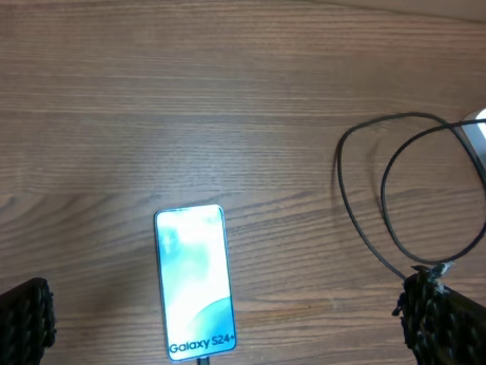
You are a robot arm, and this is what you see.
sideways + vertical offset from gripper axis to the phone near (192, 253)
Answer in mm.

28 millimetres to the left; 167 millimetres down

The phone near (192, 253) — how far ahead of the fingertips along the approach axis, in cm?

approx. 22.5 centimetres

